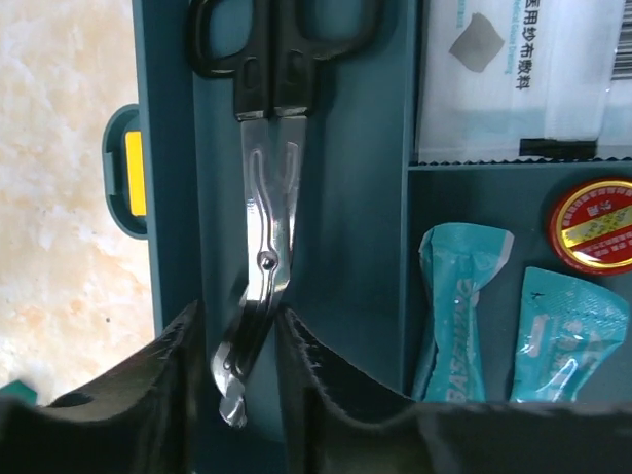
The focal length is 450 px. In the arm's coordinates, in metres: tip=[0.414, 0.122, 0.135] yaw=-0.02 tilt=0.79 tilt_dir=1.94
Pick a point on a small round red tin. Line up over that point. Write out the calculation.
Small round red tin: pixel (609, 218)
Where the gripper would land: (240, 311)
Offset right in the picture ≈ 0.100 m
Offset up in the picture ≈ 0.034 m
Picture right, in the arm's axes = (cos(yaw), sin(yaw)) = (cos(-0.02), sin(-0.02)) = (1.000, -0.020)
Picture up, in the arm's axes = (-sin(yaw), cos(yaw)) = (0.020, 1.000)
Move = offset right × picture right + offset up × picture up = 0.100 × (1.000, -0.020) + 0.034 × (0.020, 1.000) = (0.101, 0.032) m
Goal = tip + move = (0.414, 0.122) + (0.101, 0.032) = (0.515, 0.154) m
Distance to move = √(0.101² + 0.032²) = 0.106 m
Already lined up (within 0.02 m)? 0.106 ≥ 0.02, so no
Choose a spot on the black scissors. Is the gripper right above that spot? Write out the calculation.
Black scissors: pixel (271, 69)
Where the gripper would land: (240, 311)
Offset right in the picture ≈ 0.009 m
Offset up in the picture ≈ 0.077 m
Picture right, in the arm's axes = (cos(yaw), sin(yaw)) = (cos(-0.02), sin(-0.02)) = (1.000, -0.020)
Picture up, in the arm's axes = (-sin(yaw), cos(yaw)) = (0.020, 1.000)
Move = offset right × picture right + offset up × picture up = 0.009 × (1.000, -0.020) + 0.077 × (0.020, 1.000) = (0.011, 0.077) m
Goal = tip + move = (0.414, 0.122) + (0.011, 0.077) = (0.425, 0.199) m
Distance to move = √(0.011² + 0.077²) = 0.078 m
Lined up (within 0.02 m)? 0.078 ≥ 0.02, so no
